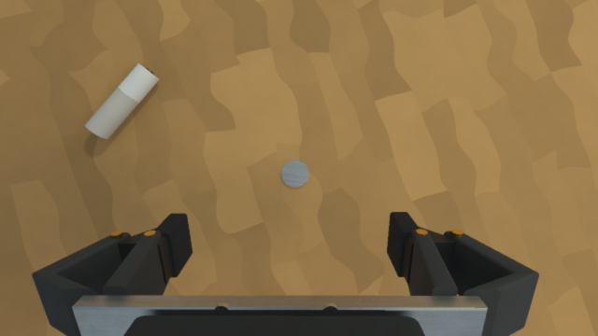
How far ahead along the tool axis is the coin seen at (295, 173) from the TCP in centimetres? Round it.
10 cm
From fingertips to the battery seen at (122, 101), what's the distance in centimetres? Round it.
17 cm
